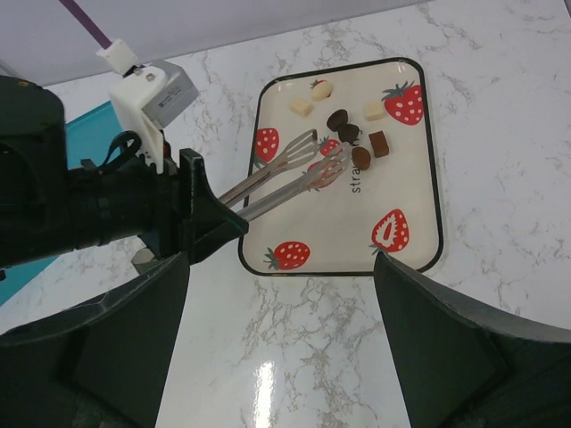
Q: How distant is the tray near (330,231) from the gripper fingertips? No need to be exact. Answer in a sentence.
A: Right now, the tray near (330,231) is 331mm from the gripper tips.
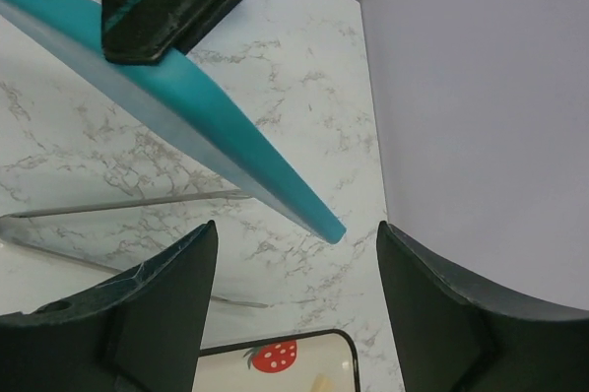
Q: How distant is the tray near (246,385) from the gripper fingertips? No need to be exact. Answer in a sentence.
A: Right now, the tray near (246,385) is 351mm from the gripper tips.
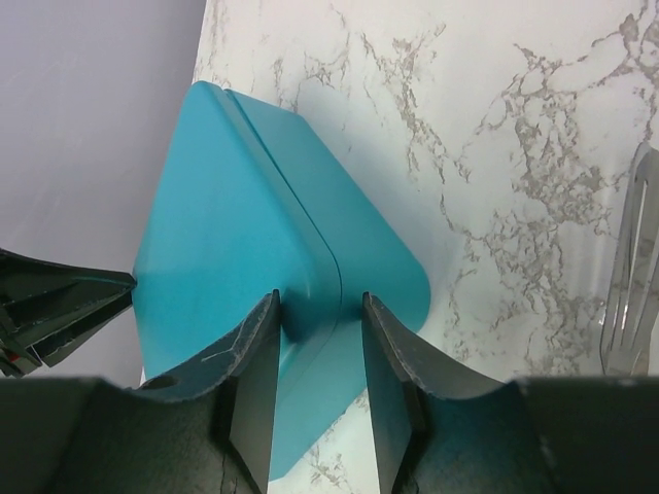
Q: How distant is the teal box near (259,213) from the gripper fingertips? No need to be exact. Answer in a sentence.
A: Right now, the teal box near (259,213) is 47mm from the gripper tips.
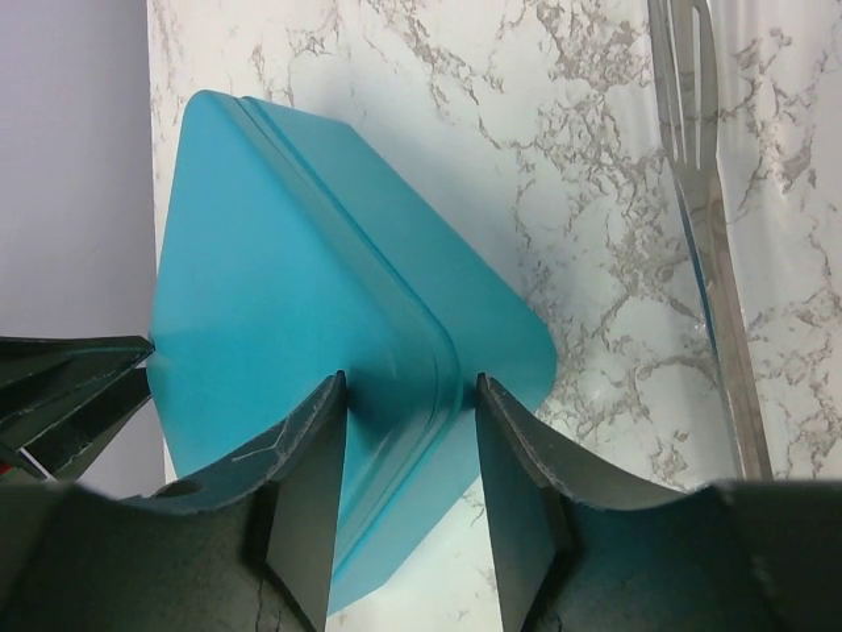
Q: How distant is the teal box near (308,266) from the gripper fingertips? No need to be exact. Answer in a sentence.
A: Right now, the teal box near (308,266) is 53mm from the gripper tips.
